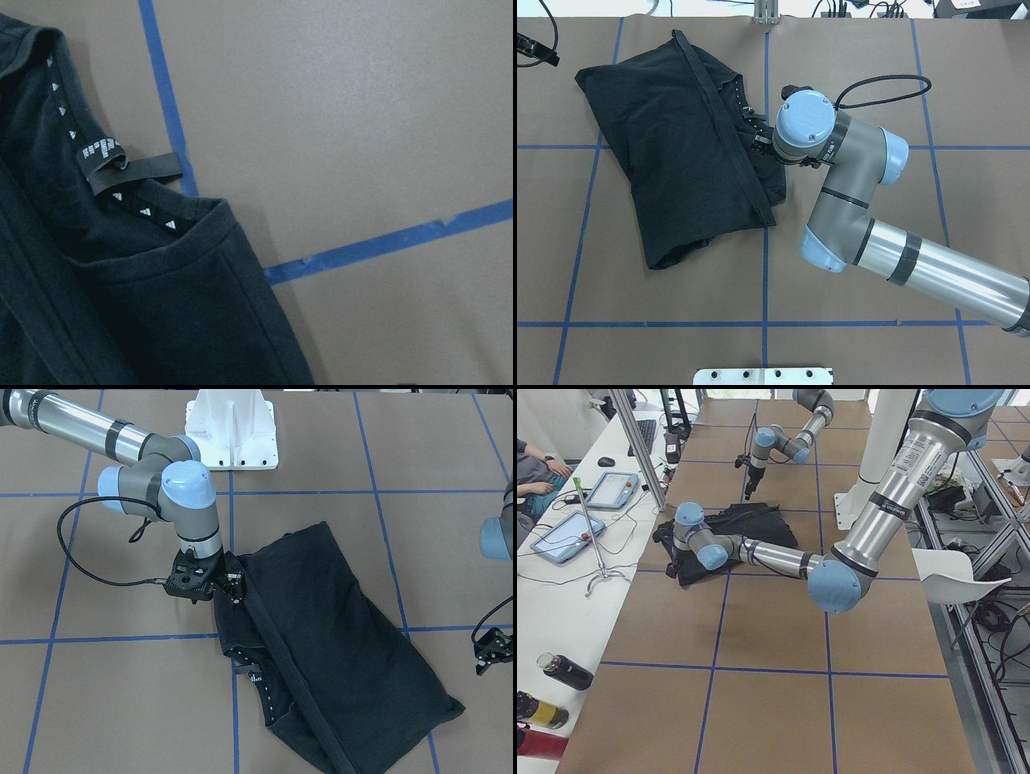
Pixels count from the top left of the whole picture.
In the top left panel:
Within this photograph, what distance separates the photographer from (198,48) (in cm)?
24.7

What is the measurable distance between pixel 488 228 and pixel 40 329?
0.774 ft

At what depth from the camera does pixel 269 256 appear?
207mm

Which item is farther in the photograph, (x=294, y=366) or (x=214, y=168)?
(x=214, y=168)

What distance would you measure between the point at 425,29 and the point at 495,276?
149 millimetres

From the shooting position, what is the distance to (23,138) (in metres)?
0.249

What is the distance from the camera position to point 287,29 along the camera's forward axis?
0.240m

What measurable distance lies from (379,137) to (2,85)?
0.256 m

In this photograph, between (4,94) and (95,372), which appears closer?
(95,372)

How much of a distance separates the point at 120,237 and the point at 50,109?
4.21 inches

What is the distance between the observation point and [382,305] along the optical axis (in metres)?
0.192

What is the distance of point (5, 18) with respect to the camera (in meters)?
0.273

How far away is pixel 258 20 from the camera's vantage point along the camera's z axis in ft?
0.805

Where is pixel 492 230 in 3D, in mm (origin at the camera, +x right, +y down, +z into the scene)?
(123, 21, 193)

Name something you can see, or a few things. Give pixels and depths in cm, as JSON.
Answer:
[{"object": "neckline label", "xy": [105, 152], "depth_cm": 22.5}]

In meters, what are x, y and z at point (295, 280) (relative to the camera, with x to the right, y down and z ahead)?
(0.021, 0.049, 0.201)

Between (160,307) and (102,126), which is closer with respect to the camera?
(160,307)

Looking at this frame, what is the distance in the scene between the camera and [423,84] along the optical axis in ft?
0.715
